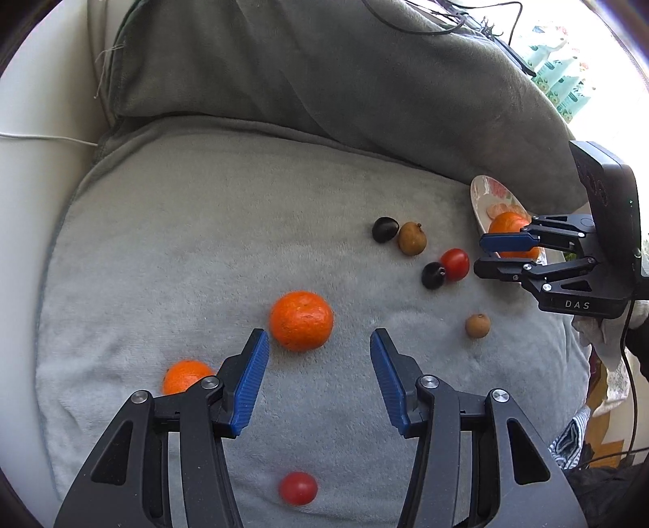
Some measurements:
### For this image, determine the depth of the tomato at (456,262).
A. 4.5 inches B. 8.2 inches
B

### Which is further off, the orange at (300,318) or the small brown fruit at (411,241)?
A. the small brown fruit B. the orange
A

### Judging from the image, how far is the orange at (300,318) from the small brown fruit at (411,241)?
A. 4.8 inches B. 2.6 inches
A

